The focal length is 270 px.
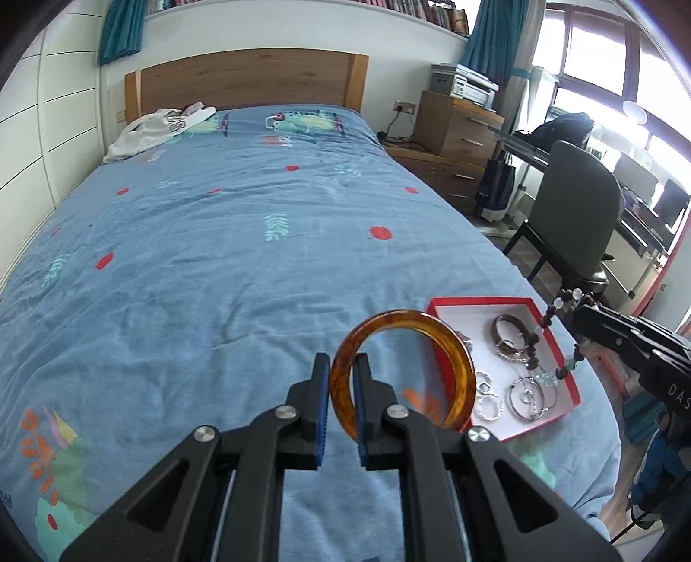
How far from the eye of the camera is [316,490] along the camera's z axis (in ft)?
0.635

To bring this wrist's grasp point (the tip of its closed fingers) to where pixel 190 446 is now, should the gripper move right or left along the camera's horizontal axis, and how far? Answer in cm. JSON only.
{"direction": "left", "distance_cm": 4.3}

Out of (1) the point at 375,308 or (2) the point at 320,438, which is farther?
(1) the point at 375,308

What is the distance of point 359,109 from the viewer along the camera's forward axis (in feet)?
4.703

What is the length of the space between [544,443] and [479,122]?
1810mm

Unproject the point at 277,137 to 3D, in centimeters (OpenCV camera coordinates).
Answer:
(-27.6, -66.2, 98.2)

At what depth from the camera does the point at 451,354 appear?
12.9cm

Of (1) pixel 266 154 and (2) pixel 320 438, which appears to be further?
(1) pixel 266 154

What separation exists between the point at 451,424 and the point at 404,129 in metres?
2.043

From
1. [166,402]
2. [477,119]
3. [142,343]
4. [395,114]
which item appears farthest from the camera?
[395,114]

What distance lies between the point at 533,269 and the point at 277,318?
1.606m

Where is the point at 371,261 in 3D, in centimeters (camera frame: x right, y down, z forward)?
(4.8, -4.9, 43.7)

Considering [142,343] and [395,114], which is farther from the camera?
[395,114]

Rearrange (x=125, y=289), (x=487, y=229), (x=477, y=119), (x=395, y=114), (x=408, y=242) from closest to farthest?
(x=125, y=289), (x=408, y=242), (x=477, y=119), (x=395, y=114), (x=487, y=229)

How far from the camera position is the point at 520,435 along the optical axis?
241mm

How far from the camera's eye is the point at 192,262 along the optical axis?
373mm

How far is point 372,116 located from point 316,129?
72.3 centimetres

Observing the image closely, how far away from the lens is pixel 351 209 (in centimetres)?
57.2

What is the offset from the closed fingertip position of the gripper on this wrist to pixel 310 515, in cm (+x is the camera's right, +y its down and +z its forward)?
(-2.8, 16.8, 4.5)

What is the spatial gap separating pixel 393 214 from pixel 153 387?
559 mm

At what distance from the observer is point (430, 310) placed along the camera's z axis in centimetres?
34.3

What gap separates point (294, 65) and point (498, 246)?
178.2cm

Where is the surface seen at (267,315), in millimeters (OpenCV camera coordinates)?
(-95, 31, 326)

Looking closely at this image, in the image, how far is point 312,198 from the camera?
0.581 m

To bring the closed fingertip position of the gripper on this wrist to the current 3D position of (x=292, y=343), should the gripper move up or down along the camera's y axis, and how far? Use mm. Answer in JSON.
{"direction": "down", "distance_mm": 27}

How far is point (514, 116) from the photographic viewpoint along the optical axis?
4.177 feet

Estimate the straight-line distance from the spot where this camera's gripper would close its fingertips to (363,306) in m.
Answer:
0.236
